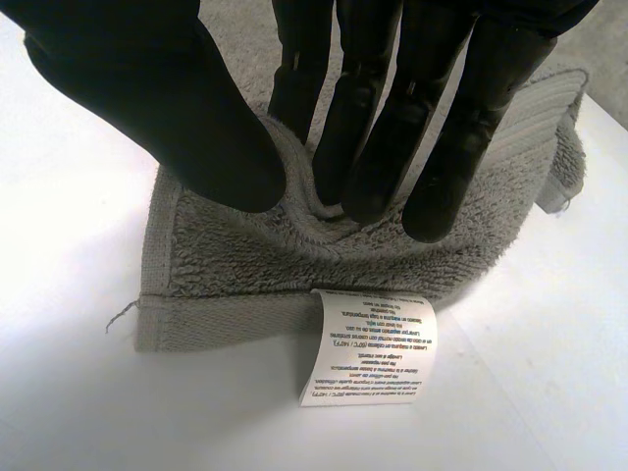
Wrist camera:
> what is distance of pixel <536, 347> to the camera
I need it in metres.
approx. 0.307m
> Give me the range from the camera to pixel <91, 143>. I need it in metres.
approx. 0.287m
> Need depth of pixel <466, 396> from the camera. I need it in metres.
approx. 0.267m
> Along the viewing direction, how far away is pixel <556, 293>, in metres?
approx. 0.343m
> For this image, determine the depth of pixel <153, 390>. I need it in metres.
approx. 0.221m
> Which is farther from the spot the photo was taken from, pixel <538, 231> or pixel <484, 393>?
pixel <538, 231>
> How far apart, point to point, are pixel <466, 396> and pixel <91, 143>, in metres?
approx. 0.327m
